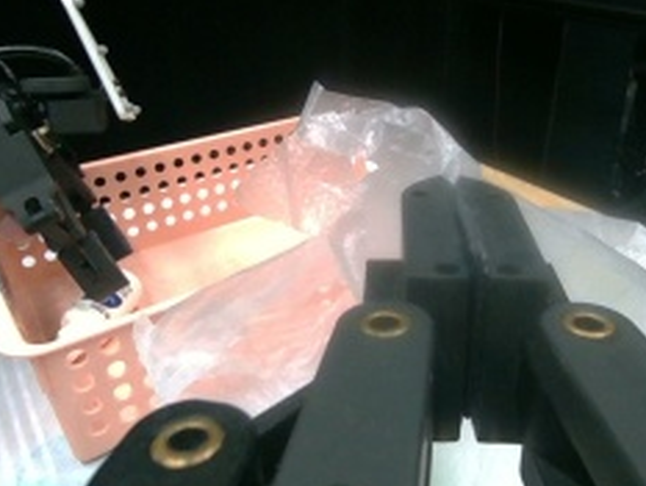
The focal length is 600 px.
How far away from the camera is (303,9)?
1.37 meters

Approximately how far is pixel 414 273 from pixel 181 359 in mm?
256

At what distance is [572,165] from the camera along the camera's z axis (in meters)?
1.61

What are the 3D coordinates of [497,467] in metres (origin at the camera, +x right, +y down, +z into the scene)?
(0.087, 0.111, 0.296)

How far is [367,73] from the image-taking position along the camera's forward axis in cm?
154.0

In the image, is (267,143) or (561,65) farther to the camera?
(561,65)

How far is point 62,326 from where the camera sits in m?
0.40

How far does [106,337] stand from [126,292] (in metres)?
0.13

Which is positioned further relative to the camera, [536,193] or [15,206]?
[536,193]

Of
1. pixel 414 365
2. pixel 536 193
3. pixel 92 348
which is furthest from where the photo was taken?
pixel 536 193

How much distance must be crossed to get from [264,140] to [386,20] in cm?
113.1

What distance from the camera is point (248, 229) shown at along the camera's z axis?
1.748 feet

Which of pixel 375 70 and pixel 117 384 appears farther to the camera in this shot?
pixel 375 70

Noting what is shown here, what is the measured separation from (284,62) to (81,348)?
1188 millimetres

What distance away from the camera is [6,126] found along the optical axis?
1.132ft

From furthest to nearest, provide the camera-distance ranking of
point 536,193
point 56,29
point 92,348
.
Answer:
point 56,29 → point 536,193 → point 92,348

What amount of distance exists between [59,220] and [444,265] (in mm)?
313

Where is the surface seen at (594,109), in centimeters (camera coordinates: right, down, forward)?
(74.0, -36.2, 154.3)

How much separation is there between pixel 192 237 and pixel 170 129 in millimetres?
802

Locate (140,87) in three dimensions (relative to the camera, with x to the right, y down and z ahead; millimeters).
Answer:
(-345, -299, 1194)

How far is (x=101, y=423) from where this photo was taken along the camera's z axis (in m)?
0.32

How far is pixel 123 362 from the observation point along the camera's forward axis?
1.025 feet

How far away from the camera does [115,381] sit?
314 millimetres
